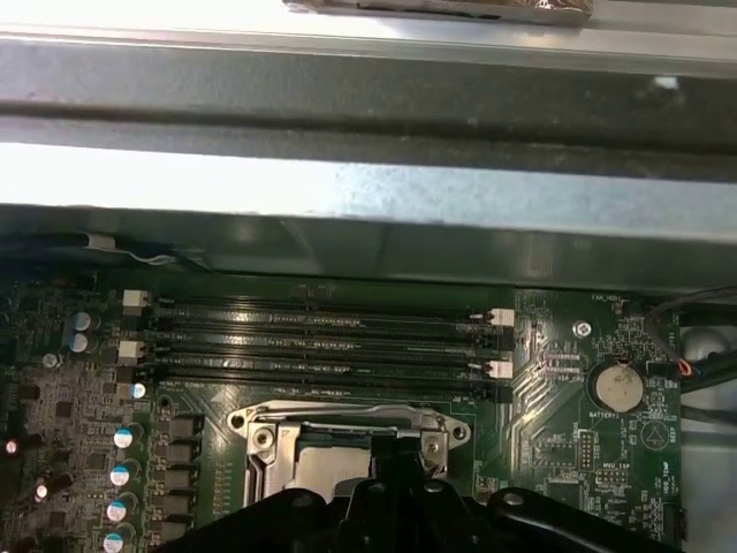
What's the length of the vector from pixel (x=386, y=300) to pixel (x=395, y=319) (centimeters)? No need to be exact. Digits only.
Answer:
1
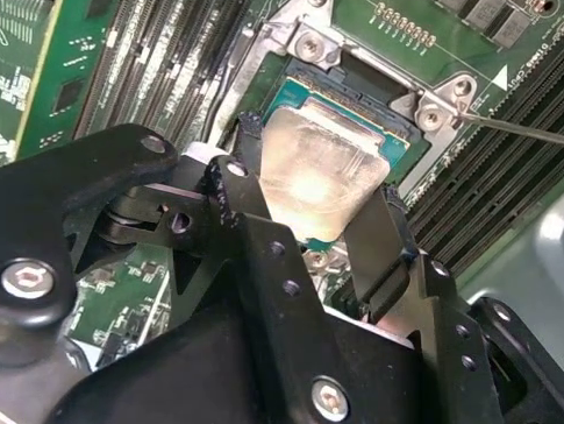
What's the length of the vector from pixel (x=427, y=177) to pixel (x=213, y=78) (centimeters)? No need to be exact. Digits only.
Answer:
8
